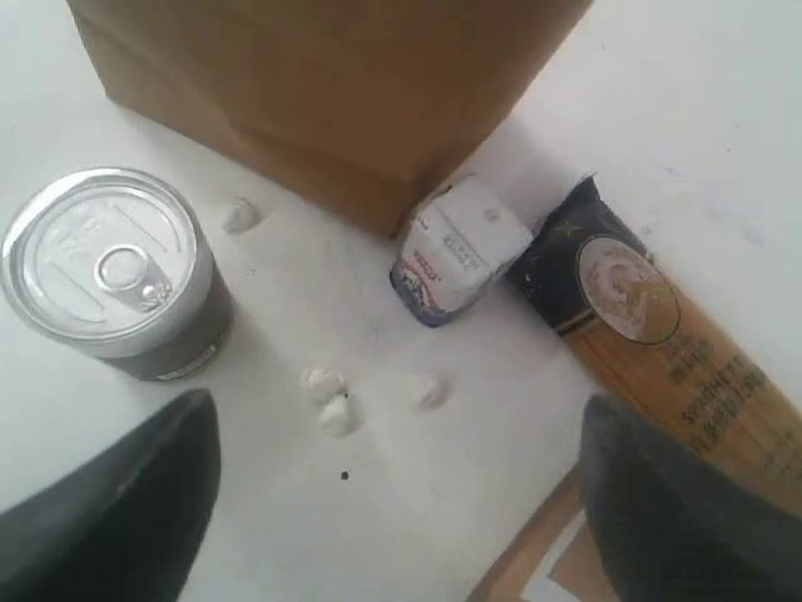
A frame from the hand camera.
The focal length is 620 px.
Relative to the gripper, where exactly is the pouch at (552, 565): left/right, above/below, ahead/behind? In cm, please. right 7.4 / down 15.9 / forward 12.4
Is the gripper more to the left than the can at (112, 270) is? no
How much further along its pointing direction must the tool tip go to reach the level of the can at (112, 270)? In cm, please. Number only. 12.8
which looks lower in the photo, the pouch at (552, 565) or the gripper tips the pouch at (552, 565)
